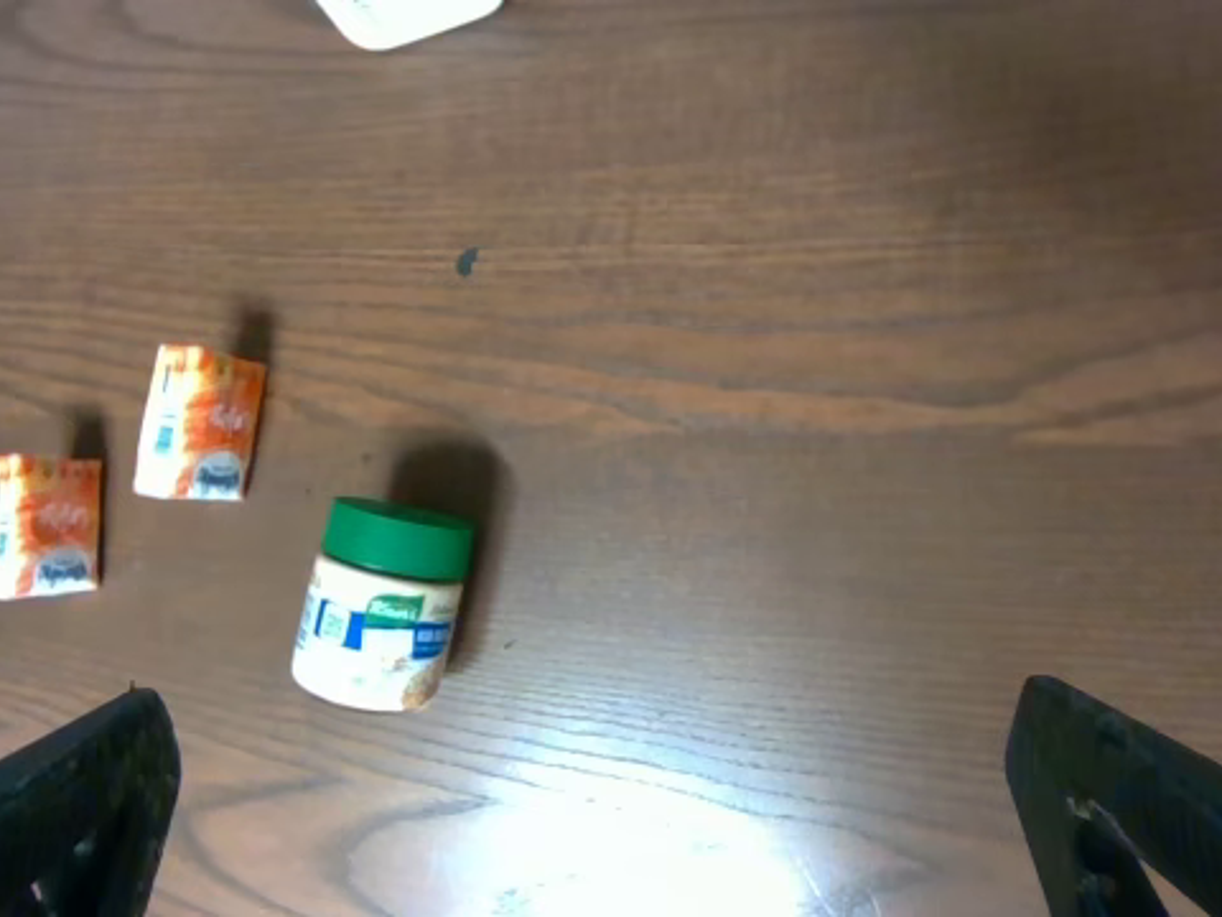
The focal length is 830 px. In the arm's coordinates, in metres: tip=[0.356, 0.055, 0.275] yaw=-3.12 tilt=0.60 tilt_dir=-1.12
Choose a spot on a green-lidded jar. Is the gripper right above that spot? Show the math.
Green-lidded jar: pixel (395, 551)
Going straight down, the gripper lands at: (756, 601)
Error right in the image ≈ -0.145 m
Error up in the image ≈ 0.021 m
Image right, in the arm's axes = (cos(yaw), sin(yaw)) = (cos(-3.12), sin(-3.12)) = (-1.000, -0.022)
Image up, in the arm's axes = (-sin(yaw), cos(yaw)) = (0.022, -1.000)
Move = error right × image right + error up × image up = -0.145 × (-1.000, -0.022) + 0.021 × (0.022, -1.000) = (0.145, -0.018) m
New position = tip + move = (0.356, 0.055) + (0.145, -0.018) = (0.501, 0.037) m
Distance to move = √(0.145² + (-0.018)²) = 0.146 m
Lined up (within 0.02 m)? 0.146 ≥ 0.02, so no
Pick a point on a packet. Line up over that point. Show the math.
Packet: pixel (197, 434)
Going straight down, the gripper lands at: (756, 601)
Error right in the image ≈ -0.262 m
Error up in the image ≈ 0.077 m
Image right, in the arm's axes = (cos(yaw), sin(yaw)) = (cos(-3.12), sin(-3.12)) = (-1.000, -0.022)
Image up, in the arm's axes = (-sin(yaw), cos(yaw)) = (0.022, -1.000)
Move = error right × image right + error up × image up = -0.262 × (-1.000, -0.022) + 0.077 × (0.022, -1.000) = (0.264, -0.071) m
New position = tip + move = (0.356, 0.055) + (0.264, -0.071) = (0.620, -0.016) m
Distance to move = √(0.264² + (-0.071)²) = 0.273 m
Lined up to begin with (within 0.02 m)? 0.273 ≥ 0.02, so no
